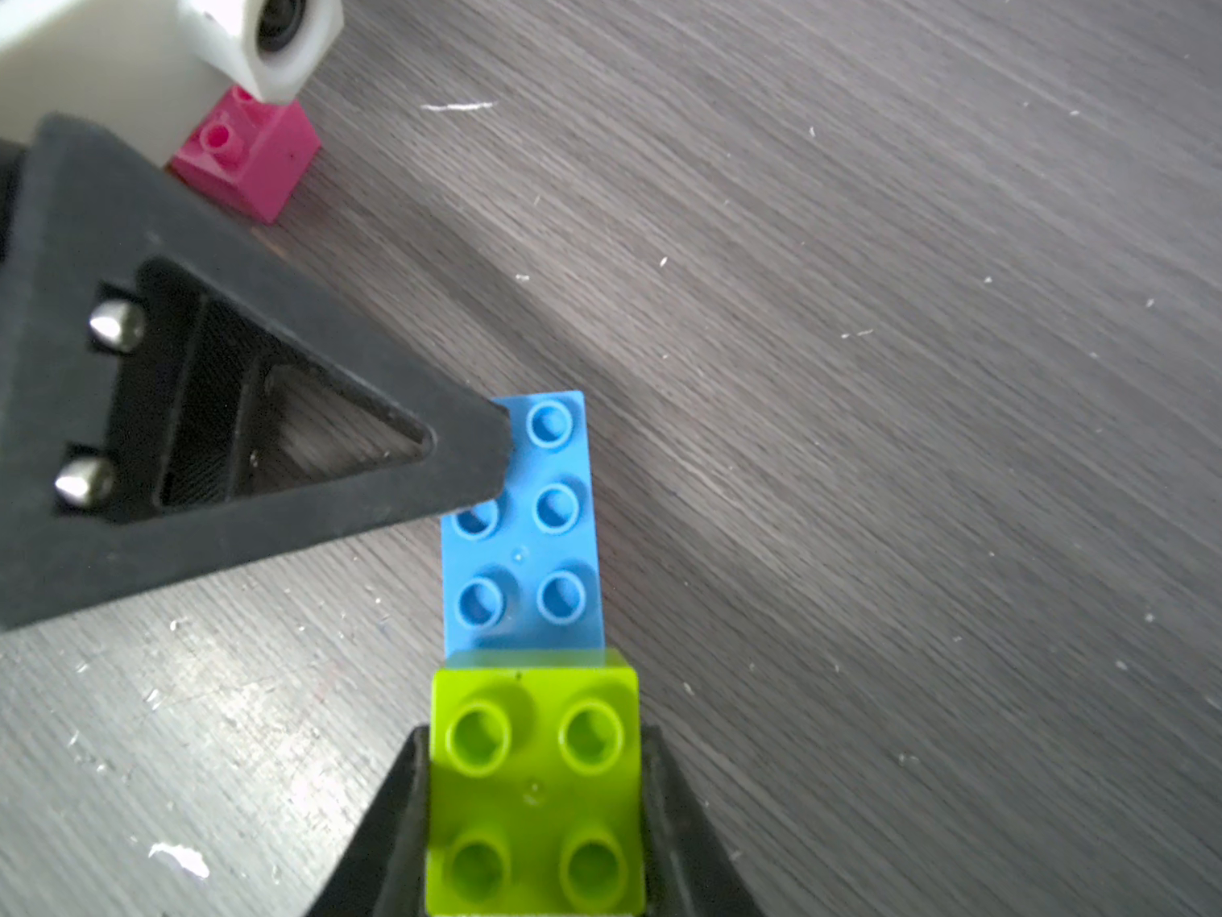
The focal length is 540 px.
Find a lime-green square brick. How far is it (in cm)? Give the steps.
Location: (534, 717)
Edges: (430, 783), (640, 781)
Span in the image = sqrt((640 - 430)**2 + (783 - 781)**2) = 210 px
Physical span ~ 3.1 cm
Depth = focal length * physical span / span in the image = 540 * 3.1 / 210 = 8.0 cm
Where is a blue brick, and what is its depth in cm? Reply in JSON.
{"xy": [518, 546], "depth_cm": 10.4}
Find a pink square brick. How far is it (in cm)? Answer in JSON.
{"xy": [244, 156], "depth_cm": 15.2}
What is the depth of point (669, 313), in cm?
15.6
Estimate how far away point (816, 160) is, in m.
0.164
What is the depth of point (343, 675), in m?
0.141
